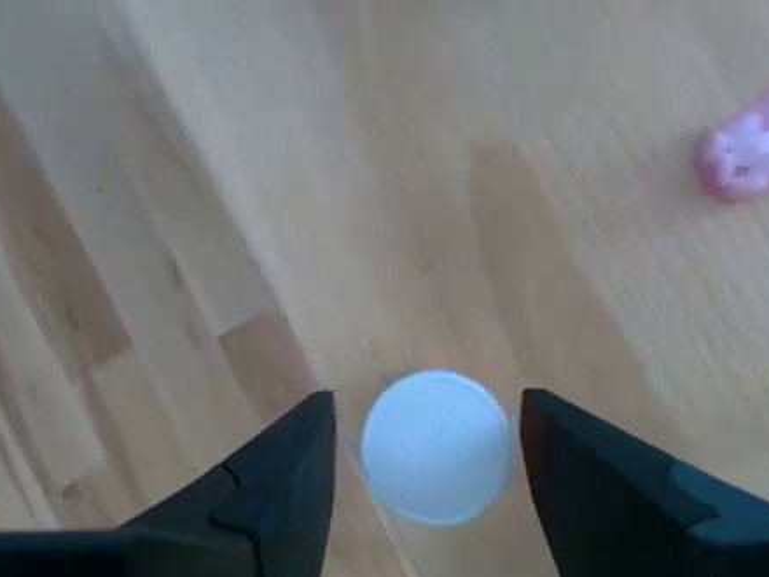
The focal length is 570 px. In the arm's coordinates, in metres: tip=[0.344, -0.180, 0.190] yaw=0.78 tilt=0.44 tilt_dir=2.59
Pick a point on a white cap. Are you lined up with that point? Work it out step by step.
White cap: pixel (436, 444)
Spot straight below the gripper: (439, 412)
Offset right in the image ~ 0.000 m
Offset up in the image ~ -0.004 m
Image right, in the arm's axes = (cos(yaw), sin(yaw)) = (cos(0.78), sin(0.78)) = (0.711, 0.703)
Image up, in the arm's axes = (-sin(yaw), cos(yaw)) = (-0.703, 0.711)
Move = offset right * image right + offset up * image up = 0.000 * (0.711, 0.703) + (-0.004) * (-0.703, 0.711) = (0.003, -0.003) m
Target = tip + move = (0.344, -0.180) + (0.003, -0.003) = (0.347, -0.183) m
Length of the move = sqrt(0.003**2 + (-0.003)**2) = 0.004 m
Lined up (within 0.02 m)? 0.004 < 0.02, so yes
